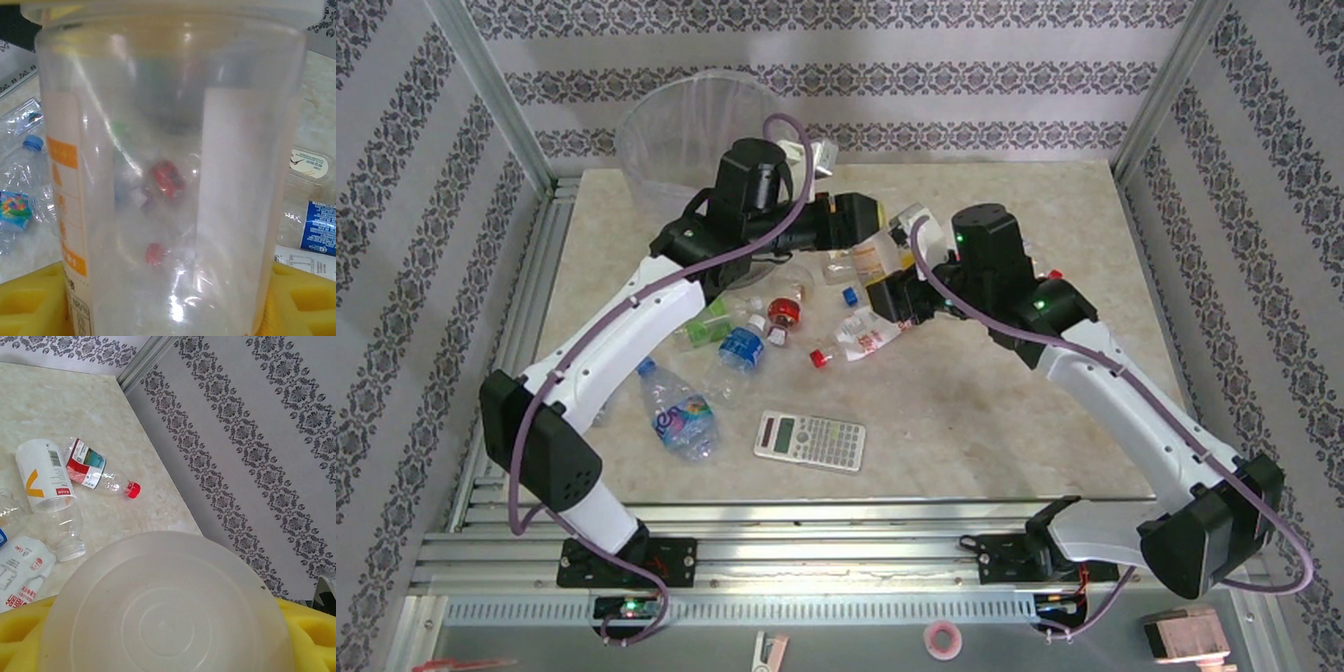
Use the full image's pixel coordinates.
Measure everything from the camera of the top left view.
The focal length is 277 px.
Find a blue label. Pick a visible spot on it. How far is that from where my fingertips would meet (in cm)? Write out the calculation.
Where the fingertips would meet: pixel (158, 274), depth ≈ 9.3 cm
Blue label: pixel (327, 227), depth ≈ 29.4 cm
Ahead = object depth - fingertip depth = 29.4 - 9.3 = 20.1 cm
Right of the fingertips ≈ 18.3 cm
Down from the fingertips ≈ 2.6 cm
Straight-line distance = sqrt(ahead^2 + right^2 + down^2) = sqrt(20.1^2 + 18.3^2 + 2.6^2) = 27.3 cm
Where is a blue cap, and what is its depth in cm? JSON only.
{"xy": [33, 143], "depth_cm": 46.9}
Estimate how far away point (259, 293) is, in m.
0.06
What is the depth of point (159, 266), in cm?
6.4
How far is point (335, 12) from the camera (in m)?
0.44
